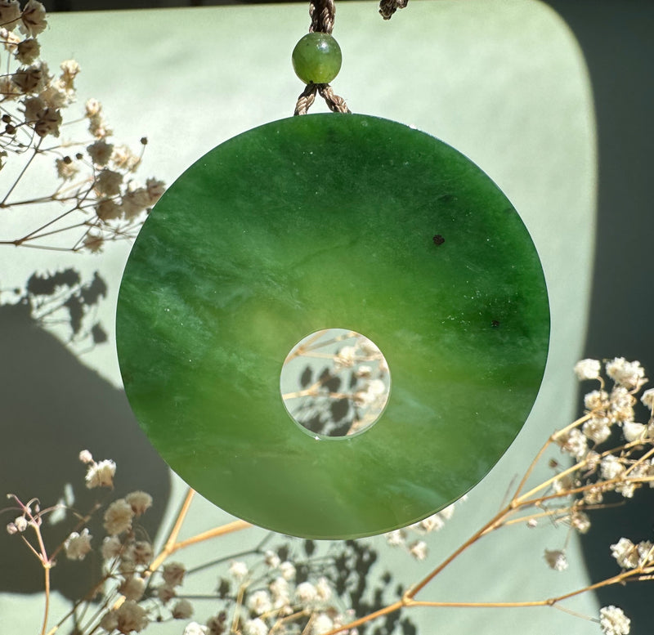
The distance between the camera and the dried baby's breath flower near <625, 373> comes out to 16.4 cm.
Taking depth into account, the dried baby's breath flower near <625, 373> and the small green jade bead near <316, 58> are 6.3 cm apart.
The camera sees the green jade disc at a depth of 13.1 cm.
